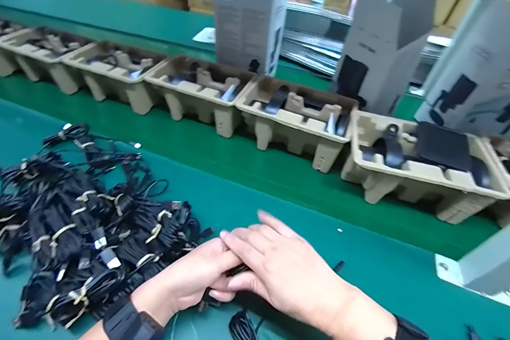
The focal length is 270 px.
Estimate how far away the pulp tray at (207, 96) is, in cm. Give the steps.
Opposite edges: (145, 79), (240, 112)
Real size ≈ 24.3 cm
Size in pixels = √((240 − 145)² + (112 − 79)²) = 101 px
Depth = focal length × real size / size in pixels = 270 × 24.3 / 101 = 65.0 cm
